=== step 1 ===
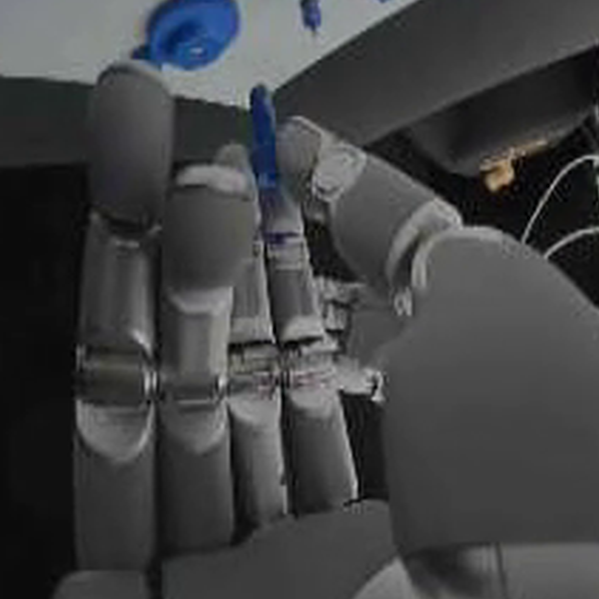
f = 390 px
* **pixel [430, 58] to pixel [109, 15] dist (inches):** 15.3
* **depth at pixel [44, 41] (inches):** 7.2
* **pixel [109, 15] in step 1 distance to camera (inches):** 7.5
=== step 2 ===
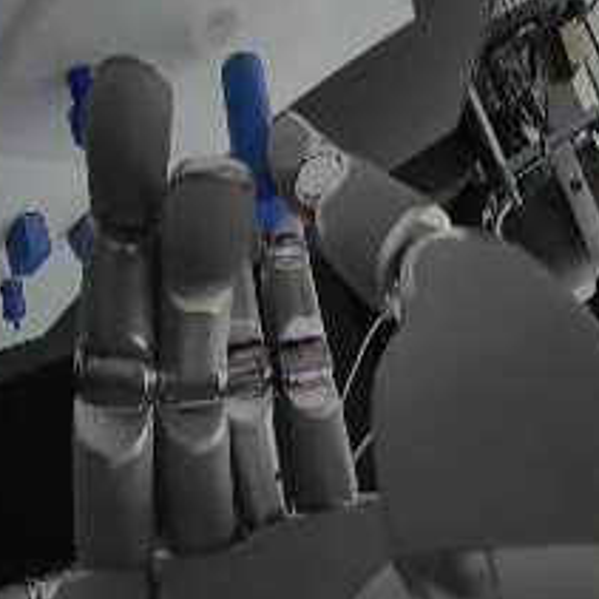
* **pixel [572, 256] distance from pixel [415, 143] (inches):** 34.5
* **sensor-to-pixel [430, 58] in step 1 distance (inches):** 17.0
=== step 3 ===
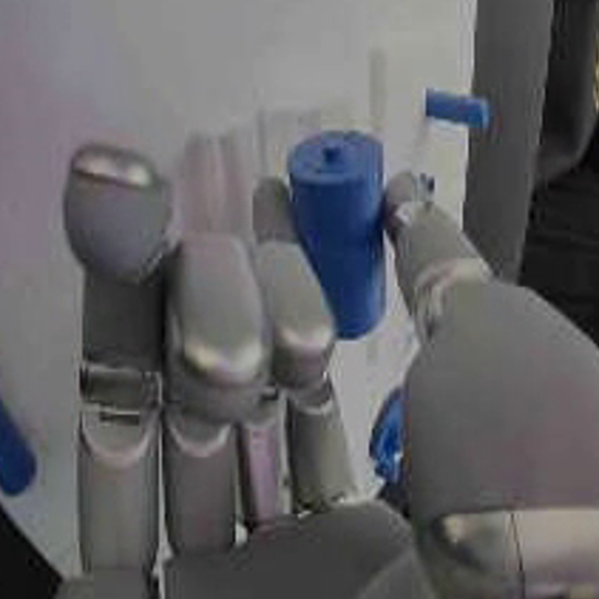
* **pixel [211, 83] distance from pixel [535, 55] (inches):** 21.5
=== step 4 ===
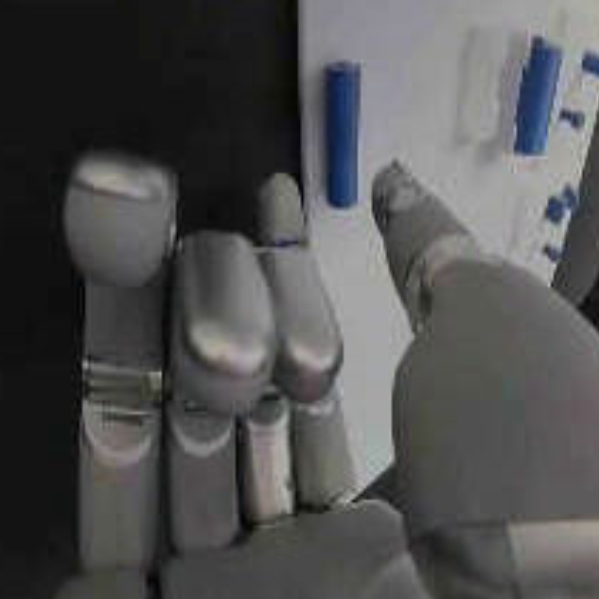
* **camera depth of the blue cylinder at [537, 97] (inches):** 7.8
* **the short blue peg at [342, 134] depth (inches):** 5.8
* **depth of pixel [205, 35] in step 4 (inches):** 4.9
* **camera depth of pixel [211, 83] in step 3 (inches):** 5.4
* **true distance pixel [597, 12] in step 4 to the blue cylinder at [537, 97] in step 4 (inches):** 6.7
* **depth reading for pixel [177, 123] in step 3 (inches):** 5.2
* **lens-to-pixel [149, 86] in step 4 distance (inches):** 4.8
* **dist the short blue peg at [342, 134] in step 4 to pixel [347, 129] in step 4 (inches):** 0.1
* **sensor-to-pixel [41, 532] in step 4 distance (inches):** 6.9
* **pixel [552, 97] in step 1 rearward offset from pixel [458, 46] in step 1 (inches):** 28.1
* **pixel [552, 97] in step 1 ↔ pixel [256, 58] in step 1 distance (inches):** 52.6
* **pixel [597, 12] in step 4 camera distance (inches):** 9.6
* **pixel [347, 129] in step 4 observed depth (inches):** 5.8
